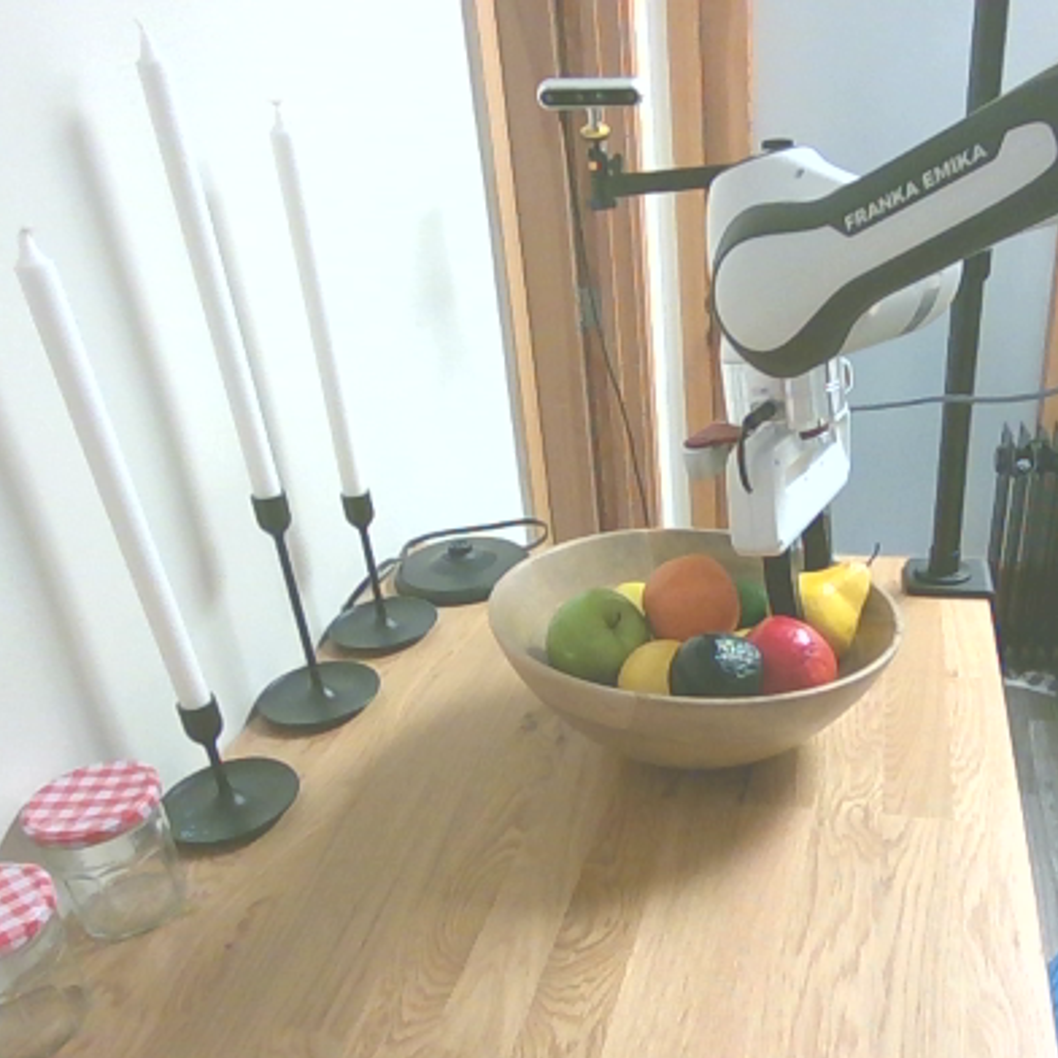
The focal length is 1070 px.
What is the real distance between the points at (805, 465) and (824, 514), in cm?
7.8
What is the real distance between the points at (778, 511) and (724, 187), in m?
0.216
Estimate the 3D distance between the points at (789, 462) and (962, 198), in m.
0.245
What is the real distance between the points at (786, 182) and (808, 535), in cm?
27.5
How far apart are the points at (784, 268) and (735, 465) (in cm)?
15.5
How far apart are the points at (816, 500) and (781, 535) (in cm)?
8.6
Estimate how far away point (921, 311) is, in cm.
66.7
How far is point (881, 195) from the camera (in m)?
0.553
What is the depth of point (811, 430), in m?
0.767
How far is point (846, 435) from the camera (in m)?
0.863
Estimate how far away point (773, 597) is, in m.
0.792
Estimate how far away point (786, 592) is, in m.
0.784
